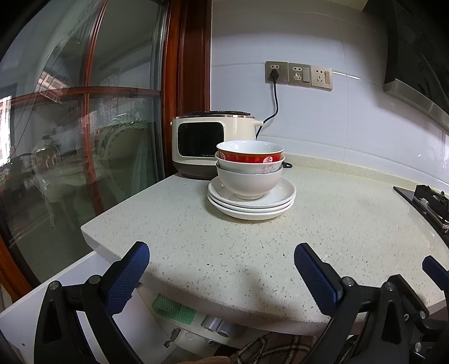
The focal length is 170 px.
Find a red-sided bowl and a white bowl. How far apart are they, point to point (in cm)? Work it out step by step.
Red-sided bowl: pixel (236, 153), depth: about 24.5 cm
White bowl: pixel (247, 186), depth: about 25.8 cm
Difference across the image: about 5.0 cm
Depth difference = 25.8 - 24.5 = 1.3 cm
Total distance = sqrt(difference across the image^2 + depth difference^2) = sqrt(5.0^2 + 1.3^2) = 5.2 cm
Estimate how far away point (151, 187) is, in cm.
39.9
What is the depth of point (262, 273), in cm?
16.9
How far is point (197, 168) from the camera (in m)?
0.43
